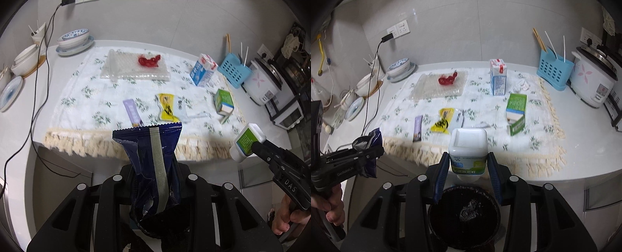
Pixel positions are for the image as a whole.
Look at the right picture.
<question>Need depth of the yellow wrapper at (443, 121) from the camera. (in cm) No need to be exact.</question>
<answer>32 cm</answer>
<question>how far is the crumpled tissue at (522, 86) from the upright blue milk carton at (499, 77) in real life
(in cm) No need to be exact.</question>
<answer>11 cm</answer>
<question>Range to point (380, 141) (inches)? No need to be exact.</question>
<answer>6 in</answer>
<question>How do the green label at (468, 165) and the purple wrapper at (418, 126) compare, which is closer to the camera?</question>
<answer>The green label</answer>
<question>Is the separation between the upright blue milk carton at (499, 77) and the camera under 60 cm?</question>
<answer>Yes</answer>
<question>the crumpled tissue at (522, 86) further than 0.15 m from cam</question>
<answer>Yes</answer>
